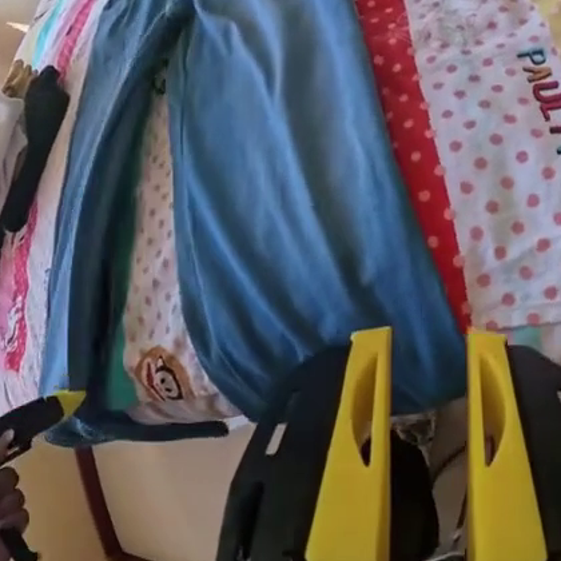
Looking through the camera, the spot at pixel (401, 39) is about 29.0 centimeters away.
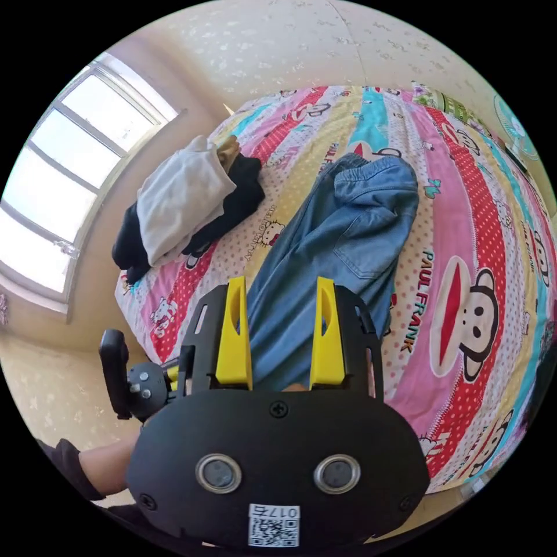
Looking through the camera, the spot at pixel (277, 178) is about 37.9 centimeters away.
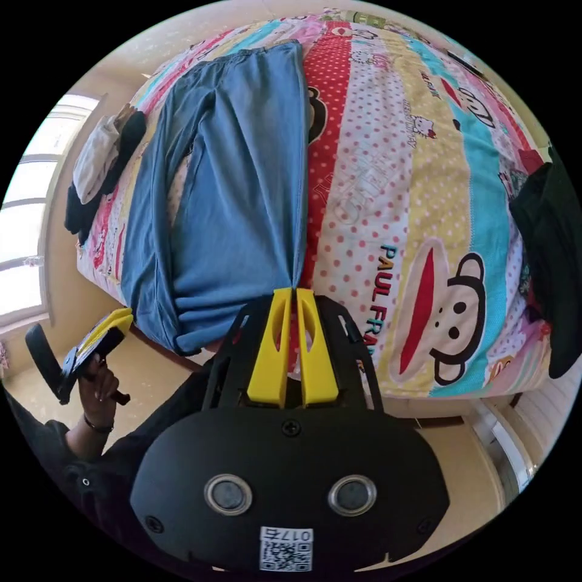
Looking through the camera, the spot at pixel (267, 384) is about 6.3 centimeters away.
